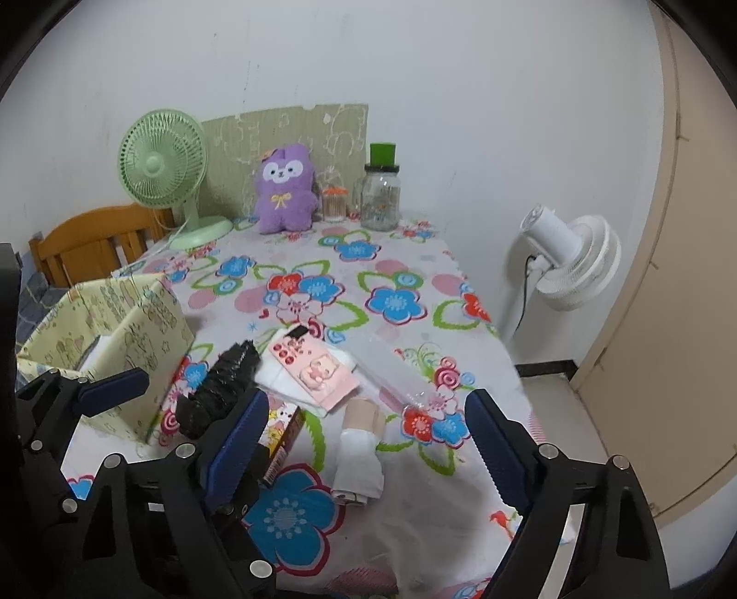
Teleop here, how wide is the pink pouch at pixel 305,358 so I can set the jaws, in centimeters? About 3.9 centimeters
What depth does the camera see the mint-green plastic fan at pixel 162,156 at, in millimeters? About 371 millimeters
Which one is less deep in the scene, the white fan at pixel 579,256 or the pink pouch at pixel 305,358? The pink pouch
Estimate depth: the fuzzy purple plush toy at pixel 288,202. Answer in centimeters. About 55.0 centimeters
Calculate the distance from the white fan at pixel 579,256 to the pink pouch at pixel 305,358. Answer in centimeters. About 66.9 centimeters
